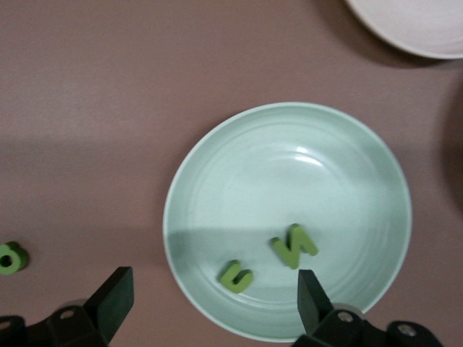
the pale green plate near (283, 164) separation from fingertips (cm) = 11.5
